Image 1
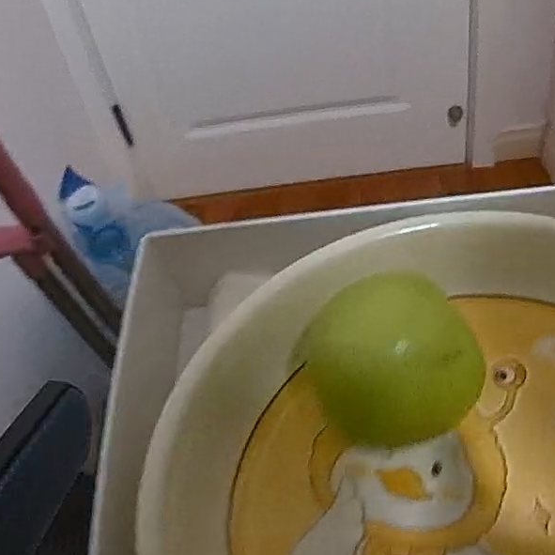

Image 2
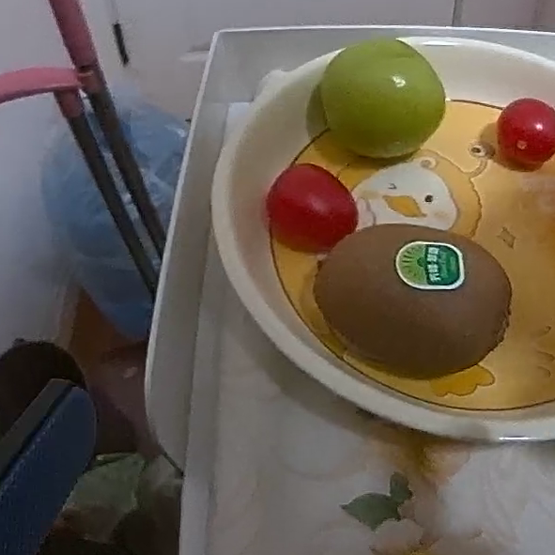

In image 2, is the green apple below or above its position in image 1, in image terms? above
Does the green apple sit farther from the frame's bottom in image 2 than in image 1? yes
